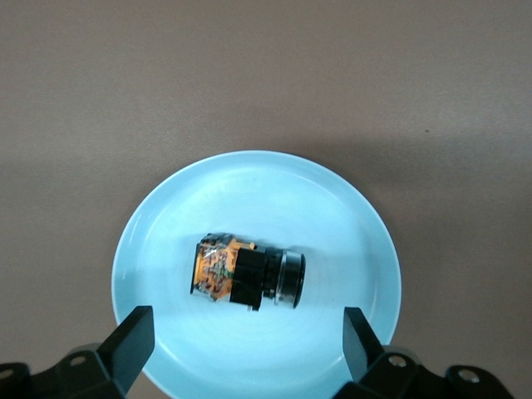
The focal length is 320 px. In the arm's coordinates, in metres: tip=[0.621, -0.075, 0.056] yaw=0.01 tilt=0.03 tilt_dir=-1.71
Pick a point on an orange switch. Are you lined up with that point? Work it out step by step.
Orange switch: pixel (248, 279)
Going straight down, the gripper lands at: (251, 304)
Error right in the picture: about -0.001 m
Error up in the picture: about 0.015 m
Picture right, in the arm's axes = (cos(yaw), sin(yaw)) = (cos(0.01), sin(0.01)) = (1.000, 0.010)
Picture up, in the arm's axes = (-sin(yaw), cos(yaw)) = (-0.010, 1.000)
Move = error right * picture right + error up * picture up = -0.001 * (1.000, 0.010) + 0.015 * (-0.010, 1.000) = (-0.001, 0.015) m
Goal = tip + move = (0.621, -0.075) + (-0.001, 0.015) = (0.620, -0.060) m
Distance to move = sqrt((-0.001)^2 + 0.015^2) = 0.015 m
Lined up (within 0.02 m)? 0.015 < 0.02, so yes
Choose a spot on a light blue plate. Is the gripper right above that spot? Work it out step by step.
Light blue plate: pixel (249, 191)
Going straight down, the gripper lands at: (251, 304)
Error right in the picture: about 0.000 m
Error up in the picture: about 0.064 m
Picture right, in the arm's axes = (cos(yaw), sin(yaw)) = (cos(0.01), sin(0.01)) = (1.000, 0.010)
Picture up, in the arm's axes = (-sin(yaw), cos(yaw)) = (-0.010, 1.000)
Move = error right * picture right + error up * picture up = 0.000 * (1.000, 0.010) + 0.064 * (-0.010, 1.000) = (-0.001, 0.064) m
Goal = tip + move = (0.621, -0.075) + (-0.001, 0.064) = (0.620, -0.011) m
Distance to move = sqrt((-0.001)^2 + 0.064^2) = 0.064 m
Lined up (within 0.02 m)? 0.064 >= 0.02, so no
